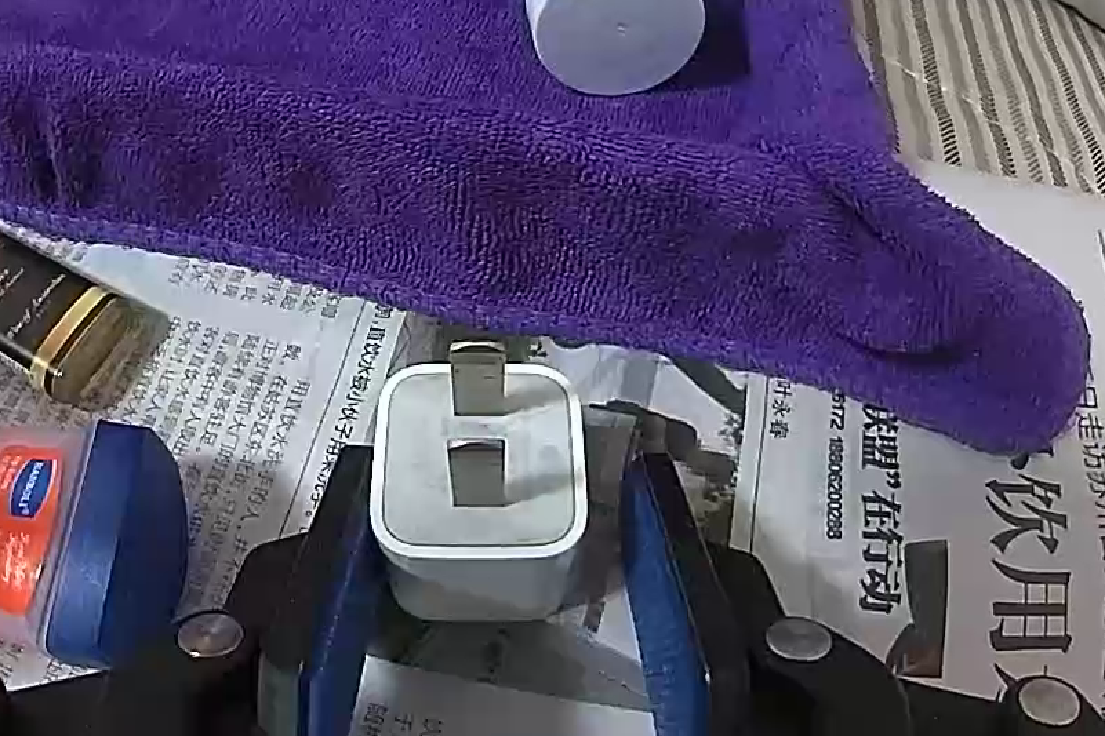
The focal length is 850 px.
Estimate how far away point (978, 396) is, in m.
0.126
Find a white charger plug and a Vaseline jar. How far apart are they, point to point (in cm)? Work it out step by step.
White charger plug: at (482, 525), depth ≈ 9.9 cm
Vaseline jar: at (61, 546), depth ≈ 9.8 cm
Offset across the image ≈ 5.7 cm
Depth offset = 9.9 - 9.8 = 0.1 cm
Distance = √(offset across the image² + depth offset²) = √(5.7² + 0.1²) = 5.7 cm
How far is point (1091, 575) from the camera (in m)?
0.111
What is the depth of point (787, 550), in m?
0.120
